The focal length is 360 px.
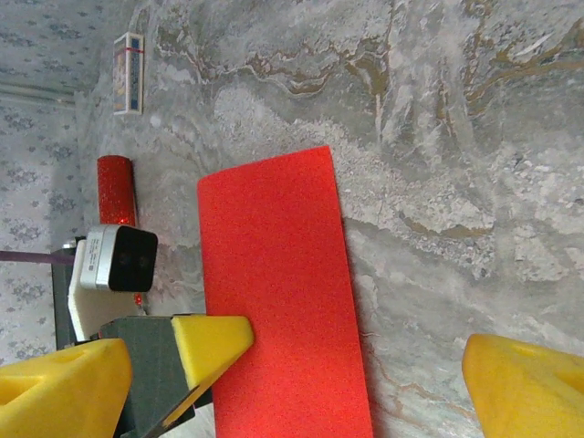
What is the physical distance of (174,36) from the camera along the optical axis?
0.343 meters

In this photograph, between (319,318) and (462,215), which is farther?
(319,318)

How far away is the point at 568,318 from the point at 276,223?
130mm

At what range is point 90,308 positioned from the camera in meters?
0.222

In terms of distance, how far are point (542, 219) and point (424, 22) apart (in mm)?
92

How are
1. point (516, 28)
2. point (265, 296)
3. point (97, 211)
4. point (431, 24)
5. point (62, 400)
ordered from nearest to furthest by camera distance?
point (62, 400) < point (516, 28) < point (431, 24) < point (265, 296) < point (97, 211)

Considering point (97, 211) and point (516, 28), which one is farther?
point (97, 211)

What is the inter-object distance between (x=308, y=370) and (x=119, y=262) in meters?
0.136

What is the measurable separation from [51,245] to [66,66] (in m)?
0.357

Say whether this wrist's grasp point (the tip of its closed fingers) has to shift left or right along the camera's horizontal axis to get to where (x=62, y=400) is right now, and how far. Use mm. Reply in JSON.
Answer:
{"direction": "left", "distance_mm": 46}

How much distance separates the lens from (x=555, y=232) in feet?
0.382

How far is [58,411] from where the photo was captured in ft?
0.221

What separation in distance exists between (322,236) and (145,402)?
116 millimetres

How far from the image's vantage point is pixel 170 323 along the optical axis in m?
0.171

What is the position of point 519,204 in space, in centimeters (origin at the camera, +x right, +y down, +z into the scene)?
(8.0, -0.5, 12.4)

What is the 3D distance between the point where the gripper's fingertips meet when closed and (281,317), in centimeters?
9.5

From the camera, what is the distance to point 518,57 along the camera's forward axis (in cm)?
12.3

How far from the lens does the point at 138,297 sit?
43.0cm

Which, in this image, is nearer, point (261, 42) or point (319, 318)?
point (319, 318)

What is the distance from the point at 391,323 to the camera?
0.549 feet

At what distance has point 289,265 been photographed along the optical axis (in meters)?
0.189

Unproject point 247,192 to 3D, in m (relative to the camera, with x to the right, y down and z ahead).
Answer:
(-0.026, -0.016, 0.206)

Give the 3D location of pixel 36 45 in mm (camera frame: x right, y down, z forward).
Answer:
(-460, -312, 632)

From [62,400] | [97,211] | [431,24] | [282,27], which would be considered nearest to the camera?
[62,400]

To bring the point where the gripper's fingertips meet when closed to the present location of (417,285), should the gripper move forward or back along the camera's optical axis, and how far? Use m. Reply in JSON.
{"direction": "forward", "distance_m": 0.063}

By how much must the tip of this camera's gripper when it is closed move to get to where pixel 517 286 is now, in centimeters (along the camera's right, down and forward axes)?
(7.9, -1.1, 3.2)

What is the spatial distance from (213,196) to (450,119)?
0.451ft
